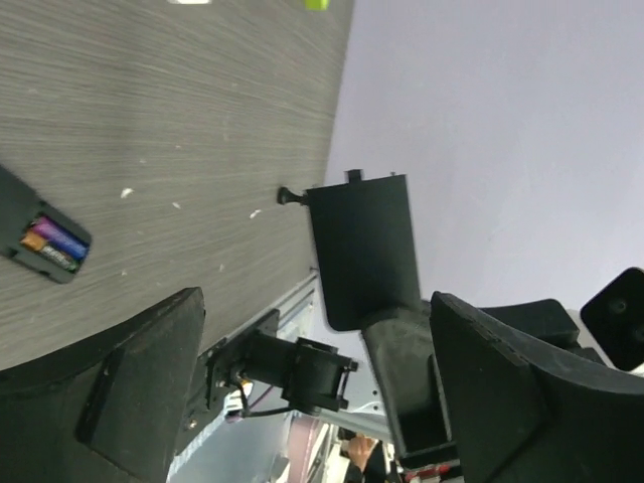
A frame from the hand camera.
Prompt: Quick one: depth of point (57, 248)?
a: 10.1 in
b: 6.0 in
Response: a

Prompt: Give me the range from the camera to point (158, 413).
a: 2.2 in
b: 4.3 in
c: 8.5 in
Response: b

Prompt: Quick one: depth of point (530, 324)?
a: 4.1 in
b: 8.2 in
Response: b

Prompt: depth of point (406, 396)
a: 7.3 in
b: 15.1 in
Response: a

Prompt: Measured from the camera, is point (323, 128) farther than point (177, 160)?
a: Yes
b: No
Response: a

